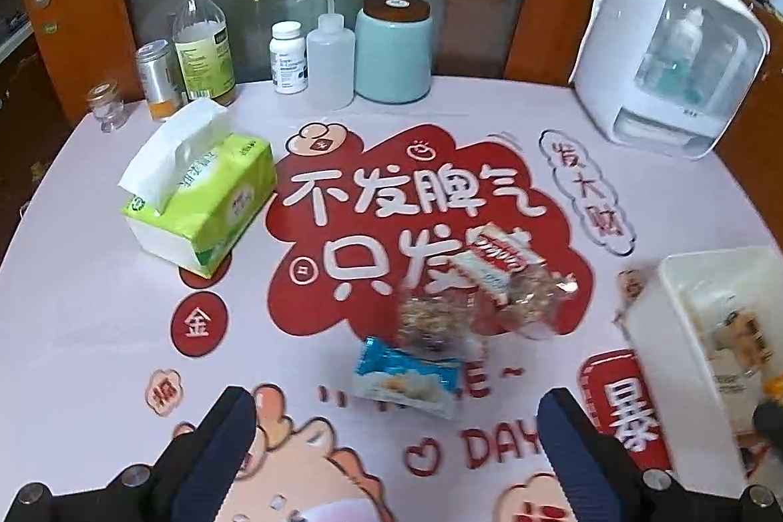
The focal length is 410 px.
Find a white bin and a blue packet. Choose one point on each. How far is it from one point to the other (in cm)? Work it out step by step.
White bin: at (672, 353), depth ≈ 28.6 cm
Blue packet: at (406, 378), depth ≈ 29.9 cm
Difference in the image plane ≈ 22.8 cm
Depth difference = 29.9 - 28.6 = 1.3 cm
Distance = sqrt(difference in the image plane^2 + depth difference^2) = sqrt(22.8^2 + 1.3^2) = 22.8 cm
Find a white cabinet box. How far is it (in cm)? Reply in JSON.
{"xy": [669, 55], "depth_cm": 41.1}
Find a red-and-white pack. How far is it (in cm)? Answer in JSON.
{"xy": [495, 259], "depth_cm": 37.0}
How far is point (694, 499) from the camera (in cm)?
6.0
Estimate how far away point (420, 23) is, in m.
0.431
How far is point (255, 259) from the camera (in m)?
0.369
